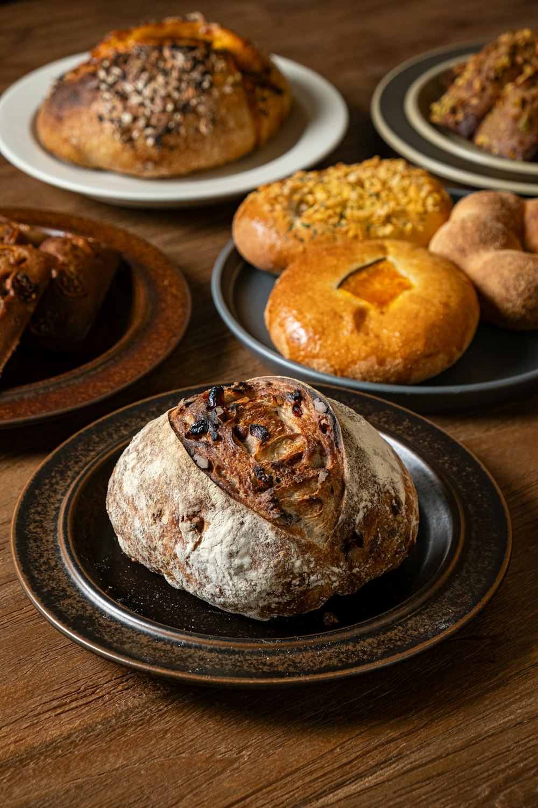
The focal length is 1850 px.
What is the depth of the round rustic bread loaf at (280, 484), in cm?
87.0
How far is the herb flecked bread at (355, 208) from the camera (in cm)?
107.7
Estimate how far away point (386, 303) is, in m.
1.00
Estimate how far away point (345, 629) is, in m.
0.88
